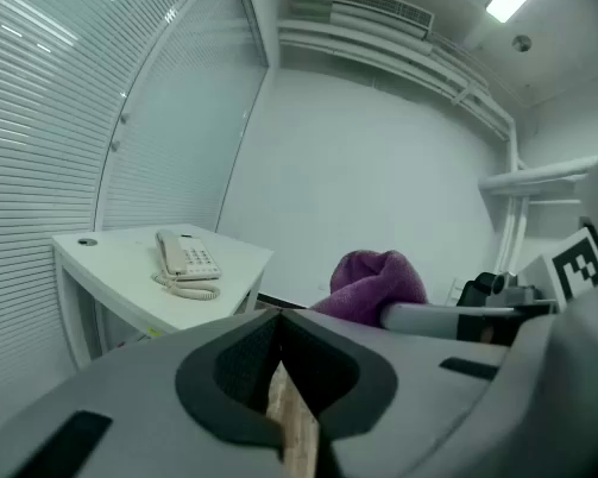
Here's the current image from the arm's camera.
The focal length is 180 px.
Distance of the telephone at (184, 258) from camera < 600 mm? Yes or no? Yes.
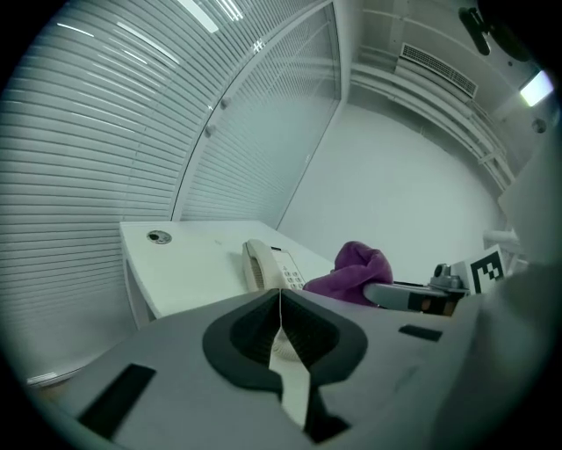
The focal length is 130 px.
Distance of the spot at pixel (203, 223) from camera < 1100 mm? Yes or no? Yes.
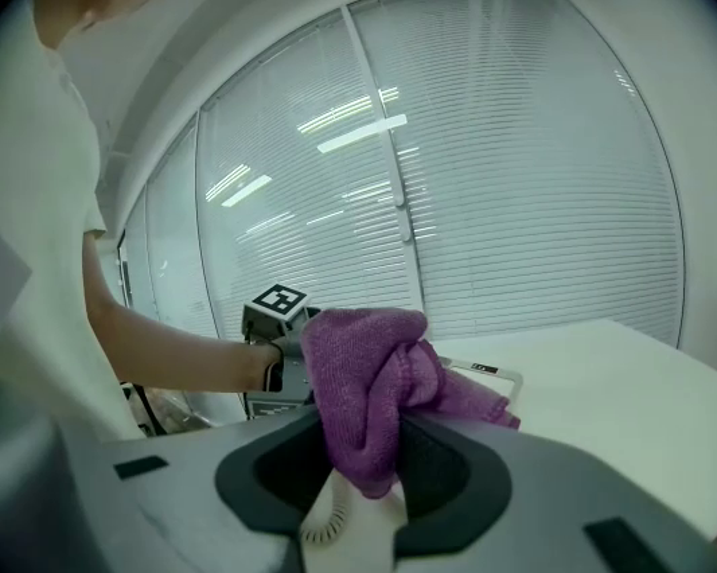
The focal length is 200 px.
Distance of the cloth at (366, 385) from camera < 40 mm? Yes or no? No.
